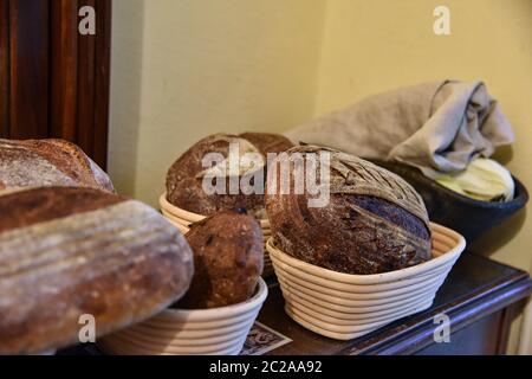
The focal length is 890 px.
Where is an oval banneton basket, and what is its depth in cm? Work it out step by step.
Location: (363, 293)
Edges: (285, 304), (465, 248)
Apparent size = √((465 − 285)² + (304 − 248)²) = 189 px
Actual size ≈ 21.5 cm
Distance = focal length × actual size / apparent size = 890 × 21.5 / 189 = 101.2 cm
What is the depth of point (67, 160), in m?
0.987
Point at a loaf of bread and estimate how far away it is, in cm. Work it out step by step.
Location: (350, 217)
Edges: (266, 197), (429, 237)
Apparent size = √((429 − 266)² + (237 − 197)²) = 168 px
Actual size ≈ 19.0 cm
Distance = focal length × actual size / apparent size = 890 × 19.0 / 168 = 100.7 cm
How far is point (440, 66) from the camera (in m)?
1.405
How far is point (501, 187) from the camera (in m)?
1.252
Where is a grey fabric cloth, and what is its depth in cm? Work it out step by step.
Location: (416, 126)
Edges: (286, 133), (508, 123)
Apparent size = √((508 − 286)² + (133 − 123)²) = 222 px
Actual size ≈ 32.7 cm
Distance = focal length × actual size / apparent size = 890 × 32.7 / 222 = 131.1 cm
